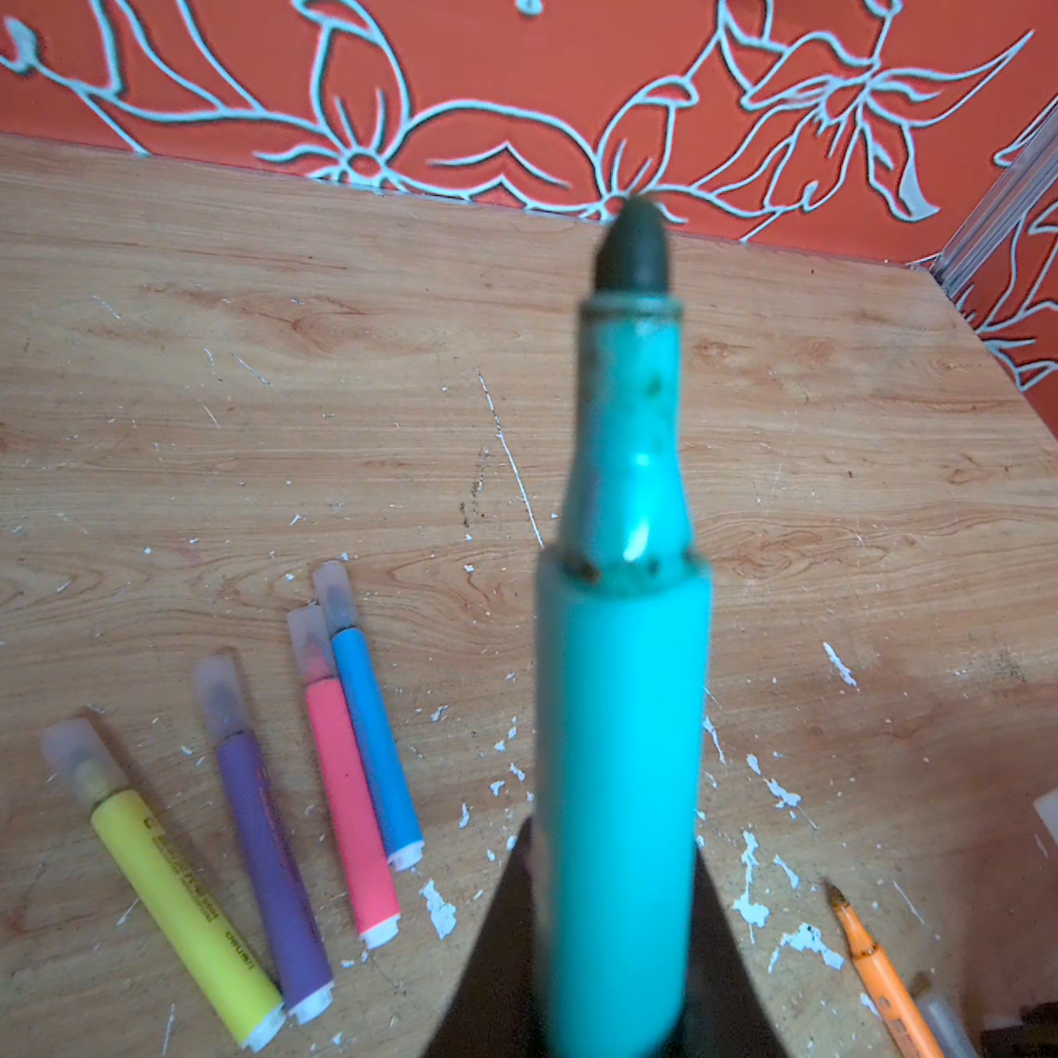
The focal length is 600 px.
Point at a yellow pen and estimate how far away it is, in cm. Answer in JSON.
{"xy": [209, 945], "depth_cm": 20.7}
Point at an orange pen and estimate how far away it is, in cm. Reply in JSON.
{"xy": [879, 972], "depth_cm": 26.7}
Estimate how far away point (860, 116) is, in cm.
58.1
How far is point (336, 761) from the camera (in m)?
0.248
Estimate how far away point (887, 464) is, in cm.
48.8
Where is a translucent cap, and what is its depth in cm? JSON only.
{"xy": [74, 747], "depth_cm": 22.6}
